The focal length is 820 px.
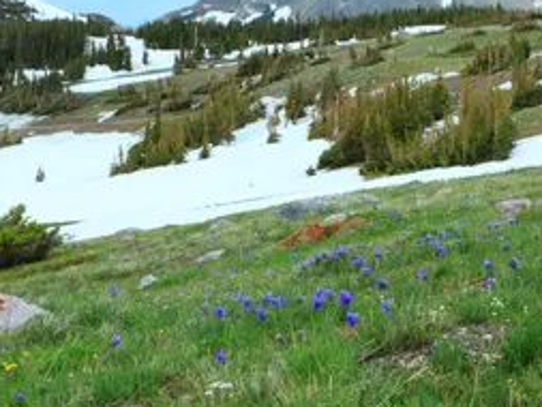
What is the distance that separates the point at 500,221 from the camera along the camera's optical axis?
10.3m

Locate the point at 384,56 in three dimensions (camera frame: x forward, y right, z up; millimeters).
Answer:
(60433, 8337, 10650)

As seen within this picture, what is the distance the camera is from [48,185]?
47.0 meters

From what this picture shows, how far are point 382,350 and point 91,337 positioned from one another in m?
3.06

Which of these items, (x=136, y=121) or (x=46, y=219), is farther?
(x=136, y=121)

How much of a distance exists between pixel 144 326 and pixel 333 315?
2081mm

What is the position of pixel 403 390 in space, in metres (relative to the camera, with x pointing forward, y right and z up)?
(4.24, 0.70, -0.99)

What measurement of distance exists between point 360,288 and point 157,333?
182 centimetres

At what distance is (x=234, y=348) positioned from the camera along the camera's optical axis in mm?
5797

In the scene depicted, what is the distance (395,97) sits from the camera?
3622 centimetres

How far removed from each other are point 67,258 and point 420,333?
60.7 ft

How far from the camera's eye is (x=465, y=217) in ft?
39.4

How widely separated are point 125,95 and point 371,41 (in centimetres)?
2370

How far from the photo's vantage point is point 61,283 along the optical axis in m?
16.9

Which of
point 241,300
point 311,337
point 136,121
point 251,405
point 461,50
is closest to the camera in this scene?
point 251,405

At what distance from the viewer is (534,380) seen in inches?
159

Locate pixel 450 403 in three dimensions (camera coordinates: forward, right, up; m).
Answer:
(3.97, 0.89, -1.00)

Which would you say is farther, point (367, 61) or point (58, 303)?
point (367, 61)

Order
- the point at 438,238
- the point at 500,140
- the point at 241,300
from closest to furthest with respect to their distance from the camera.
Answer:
the point at 241,300 < the point at 438,238 < the point at 500,140

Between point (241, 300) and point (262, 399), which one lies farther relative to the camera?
point (241, 300)

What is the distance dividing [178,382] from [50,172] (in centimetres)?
4850

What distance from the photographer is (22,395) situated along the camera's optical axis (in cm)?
510

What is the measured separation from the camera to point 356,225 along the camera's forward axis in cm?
1342
